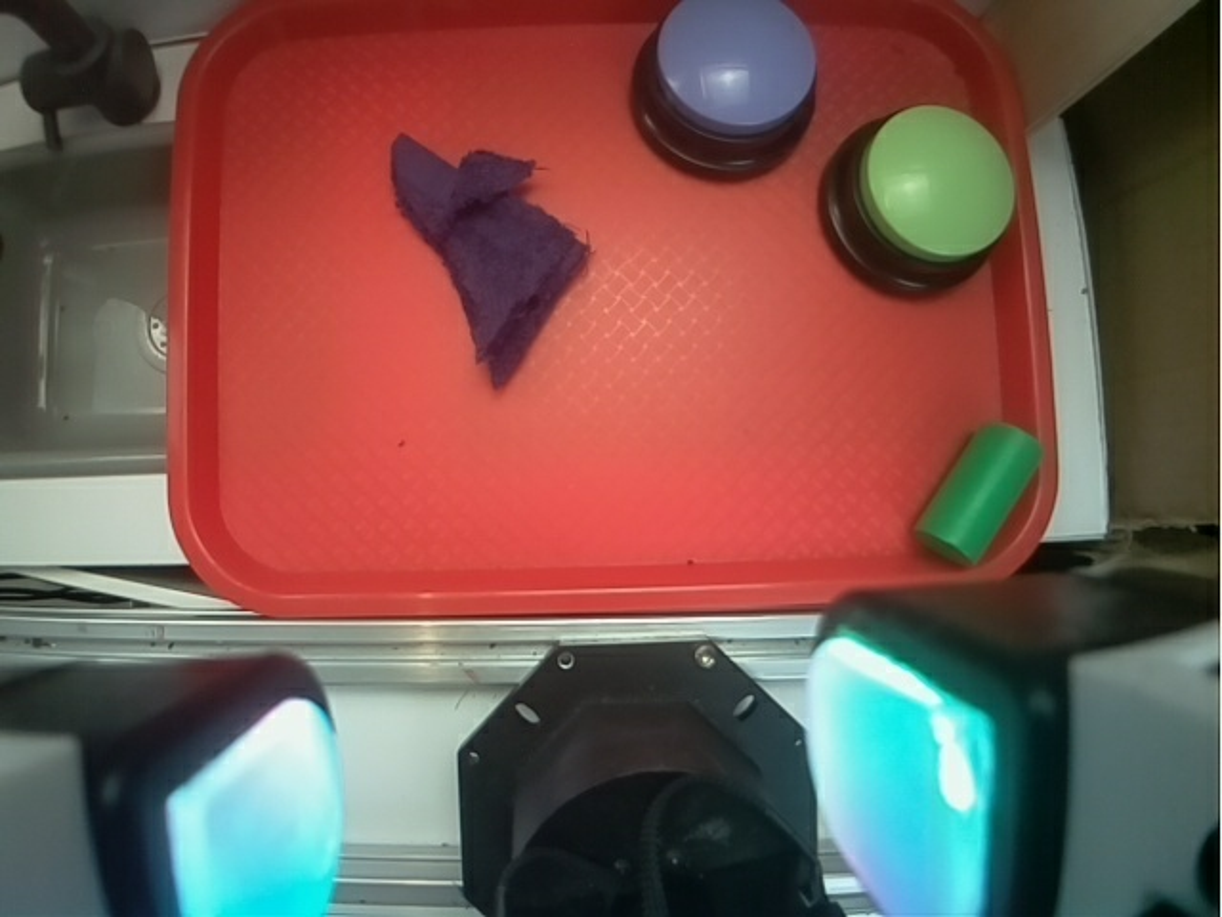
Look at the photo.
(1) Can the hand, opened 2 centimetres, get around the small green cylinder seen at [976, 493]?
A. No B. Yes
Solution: A.
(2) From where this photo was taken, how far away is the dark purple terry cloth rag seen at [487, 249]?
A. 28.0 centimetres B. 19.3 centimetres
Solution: A.
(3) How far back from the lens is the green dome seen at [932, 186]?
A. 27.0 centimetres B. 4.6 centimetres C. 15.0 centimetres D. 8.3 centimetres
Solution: A.
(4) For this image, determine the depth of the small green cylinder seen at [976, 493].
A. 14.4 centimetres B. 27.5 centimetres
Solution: B.
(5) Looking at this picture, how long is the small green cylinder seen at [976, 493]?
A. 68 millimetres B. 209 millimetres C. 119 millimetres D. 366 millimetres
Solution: A.
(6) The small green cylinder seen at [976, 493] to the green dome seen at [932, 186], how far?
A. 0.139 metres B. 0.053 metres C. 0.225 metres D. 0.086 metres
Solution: A.
